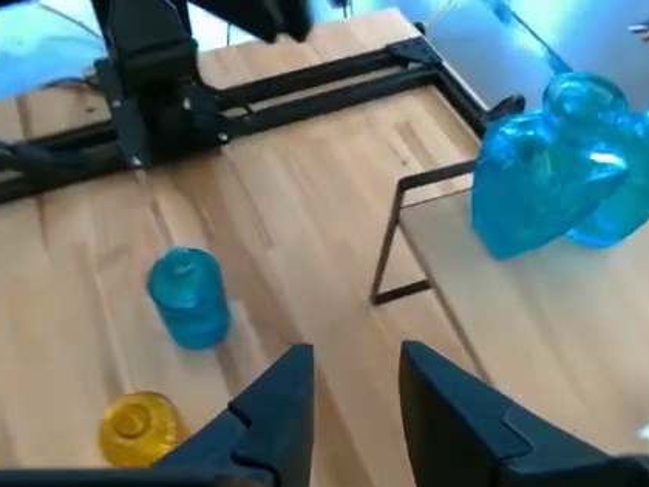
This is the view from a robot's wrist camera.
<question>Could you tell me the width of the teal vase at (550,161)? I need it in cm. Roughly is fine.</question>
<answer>Approx. 8 cm</answer>
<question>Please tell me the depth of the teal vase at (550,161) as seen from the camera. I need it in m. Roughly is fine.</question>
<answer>Approx. 0.29 m</answer>
